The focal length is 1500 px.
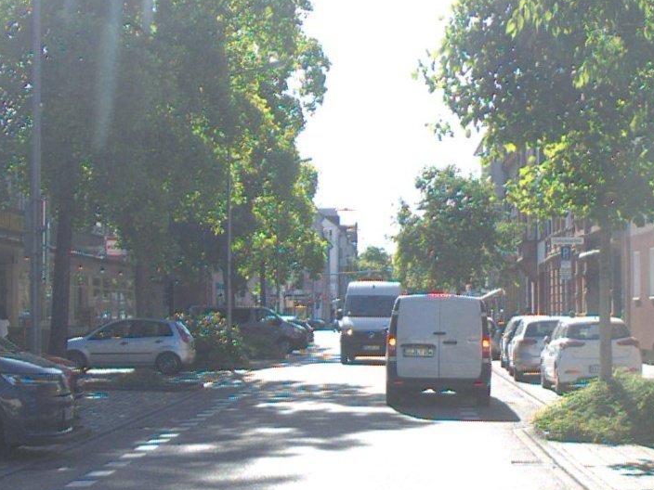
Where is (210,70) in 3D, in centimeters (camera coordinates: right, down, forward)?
(-311, -446, 4114)

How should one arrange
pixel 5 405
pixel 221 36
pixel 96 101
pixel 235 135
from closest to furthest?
pixel 5 405, pixel 96 101, pixel 221 36, pixel 235 135

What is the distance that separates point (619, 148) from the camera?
1798 cm

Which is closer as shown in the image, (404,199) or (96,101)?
(96,101)

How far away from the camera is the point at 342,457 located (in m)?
16.9

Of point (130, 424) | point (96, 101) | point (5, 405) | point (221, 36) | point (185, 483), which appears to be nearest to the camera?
point (185, 483)

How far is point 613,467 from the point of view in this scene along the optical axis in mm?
15810

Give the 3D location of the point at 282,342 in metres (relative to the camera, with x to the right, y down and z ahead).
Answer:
(-1.90, 4.04, 65.20)

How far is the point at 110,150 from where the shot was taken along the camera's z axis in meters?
32.1

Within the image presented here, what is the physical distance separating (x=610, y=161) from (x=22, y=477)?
296 inches

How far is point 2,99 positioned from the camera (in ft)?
106

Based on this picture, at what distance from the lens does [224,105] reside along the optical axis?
43.2 m

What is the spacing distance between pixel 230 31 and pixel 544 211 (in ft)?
70.5

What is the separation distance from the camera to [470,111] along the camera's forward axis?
18.3 m

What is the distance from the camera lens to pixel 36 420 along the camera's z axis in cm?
1759

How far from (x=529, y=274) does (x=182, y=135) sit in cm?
4210

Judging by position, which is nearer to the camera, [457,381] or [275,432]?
[275,432]

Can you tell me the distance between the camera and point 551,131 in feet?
58.3

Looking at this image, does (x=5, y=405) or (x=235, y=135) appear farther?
(x=235, y=135)

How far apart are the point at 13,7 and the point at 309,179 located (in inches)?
1542

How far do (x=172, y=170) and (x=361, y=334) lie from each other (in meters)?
10.3

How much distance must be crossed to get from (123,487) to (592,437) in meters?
7.10

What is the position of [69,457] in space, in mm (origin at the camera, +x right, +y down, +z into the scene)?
(-3078, 2436, 18137)
